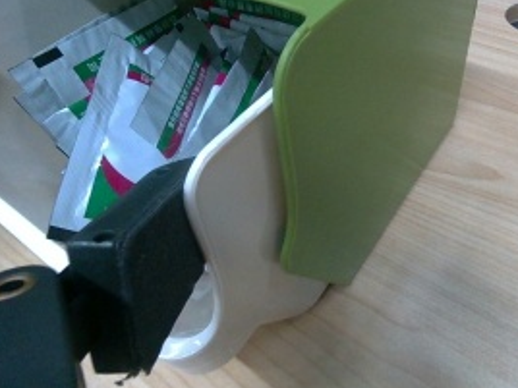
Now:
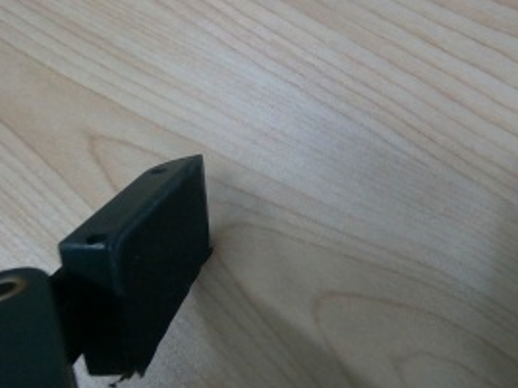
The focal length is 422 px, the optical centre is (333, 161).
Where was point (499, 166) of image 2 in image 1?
out of view
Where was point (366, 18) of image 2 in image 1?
out of view
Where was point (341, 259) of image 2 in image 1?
out of view
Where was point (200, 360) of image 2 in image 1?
out of view
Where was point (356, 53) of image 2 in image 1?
out of view
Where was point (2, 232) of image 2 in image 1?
out of view
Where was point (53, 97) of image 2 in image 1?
out of view
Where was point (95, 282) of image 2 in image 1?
on the gripper
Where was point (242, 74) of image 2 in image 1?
out of view
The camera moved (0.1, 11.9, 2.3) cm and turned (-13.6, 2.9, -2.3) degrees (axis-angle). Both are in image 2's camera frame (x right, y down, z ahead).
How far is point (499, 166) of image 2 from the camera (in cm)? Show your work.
In image 1: out of view, so can't triangulate
Depth: about 11.1 cm
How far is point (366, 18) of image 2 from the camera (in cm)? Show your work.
In image 1: out of view, so can't triangulate
Depth: about 13.6 cm
